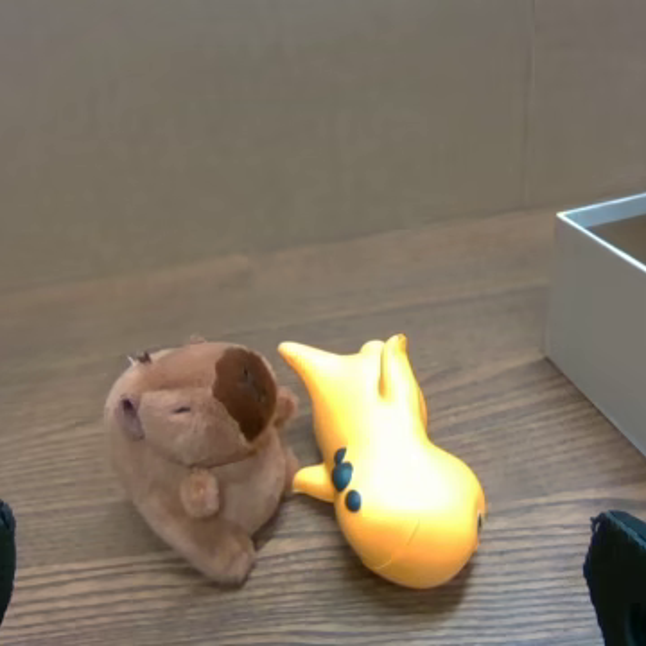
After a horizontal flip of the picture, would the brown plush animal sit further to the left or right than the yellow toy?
right

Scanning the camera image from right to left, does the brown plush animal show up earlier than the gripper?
no

